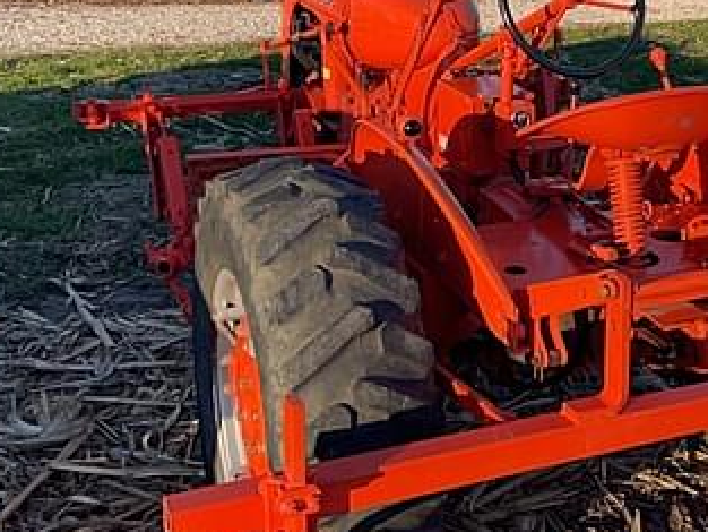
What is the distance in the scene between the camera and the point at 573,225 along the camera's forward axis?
338cm

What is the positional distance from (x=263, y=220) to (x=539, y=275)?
0.72 metres

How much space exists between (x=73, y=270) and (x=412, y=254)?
2861mm

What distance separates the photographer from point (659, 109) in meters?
2.63

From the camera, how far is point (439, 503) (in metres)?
2.59

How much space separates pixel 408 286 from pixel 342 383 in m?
0.27

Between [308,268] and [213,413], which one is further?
[213,413]

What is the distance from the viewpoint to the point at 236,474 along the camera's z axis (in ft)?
10.9

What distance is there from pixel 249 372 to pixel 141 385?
5.19ft

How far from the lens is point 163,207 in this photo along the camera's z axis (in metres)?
5.34

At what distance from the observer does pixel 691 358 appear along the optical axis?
343 cm

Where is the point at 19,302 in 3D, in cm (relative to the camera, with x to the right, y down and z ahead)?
(-142, 15, 536)

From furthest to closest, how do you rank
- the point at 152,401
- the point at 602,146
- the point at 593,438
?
the point at 152,401
the point at 602,146
the point at 593,438

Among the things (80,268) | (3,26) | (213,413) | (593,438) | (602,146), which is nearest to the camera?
(593,438)

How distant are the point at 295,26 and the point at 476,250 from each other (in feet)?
11.8

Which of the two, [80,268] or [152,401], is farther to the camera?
[80,268]

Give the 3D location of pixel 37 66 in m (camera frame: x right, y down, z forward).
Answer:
(-2.84, -1.81, 11.16)

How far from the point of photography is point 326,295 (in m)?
2.55

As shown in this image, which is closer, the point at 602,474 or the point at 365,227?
the point at 365,227

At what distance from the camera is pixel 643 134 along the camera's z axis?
106 inches

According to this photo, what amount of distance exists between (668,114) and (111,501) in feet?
6.84

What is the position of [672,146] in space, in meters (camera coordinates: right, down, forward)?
(0.76, -0.29, 2.81)

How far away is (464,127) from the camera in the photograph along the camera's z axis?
363 cm
